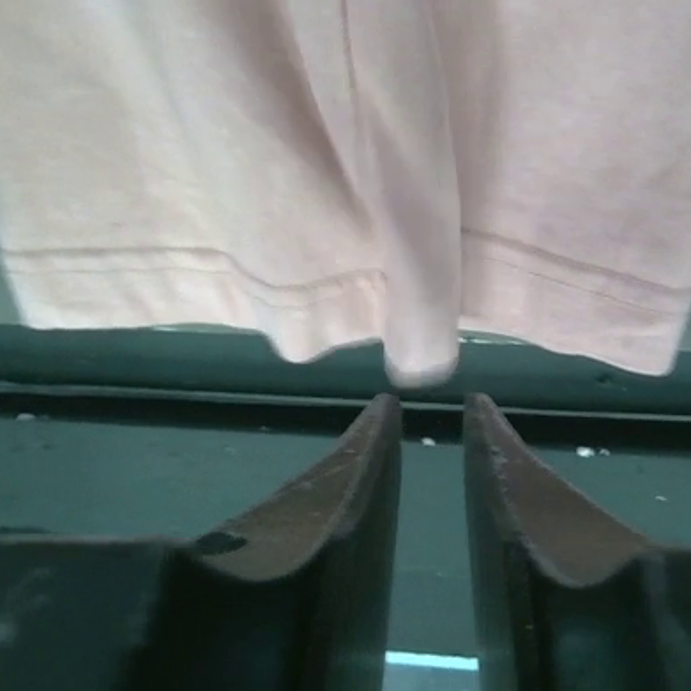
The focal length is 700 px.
Test item: indicate whether the cloth near (320, 117) is located left or right of the gripper. -> Left
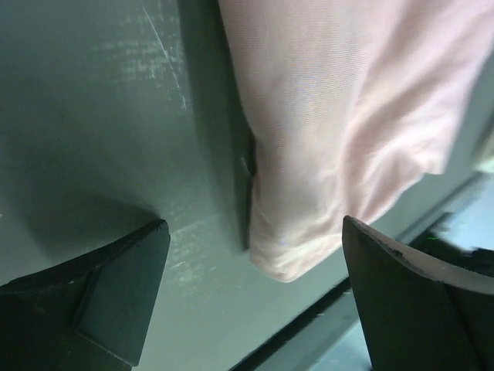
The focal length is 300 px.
Test item: indicate whether the pink cloth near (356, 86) is located left or right of the gripper. -> Right
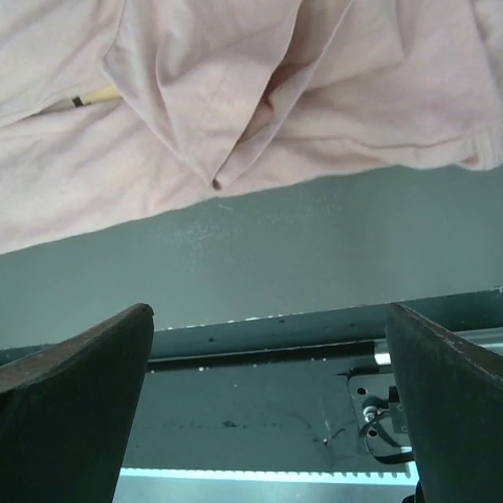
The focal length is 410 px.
Test item: indicate whether the pale pink cloth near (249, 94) is located left or right of the gripper. -> Left
